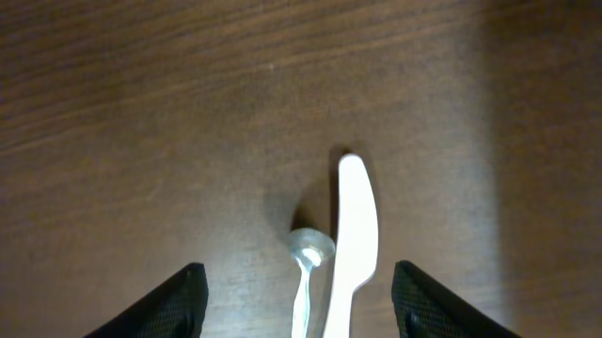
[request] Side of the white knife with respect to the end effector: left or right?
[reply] Confirmed: right.
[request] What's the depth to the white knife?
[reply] The white knife sits about 6.7 in away.
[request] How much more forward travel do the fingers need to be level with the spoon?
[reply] The spoon is 2.5 in ahead.
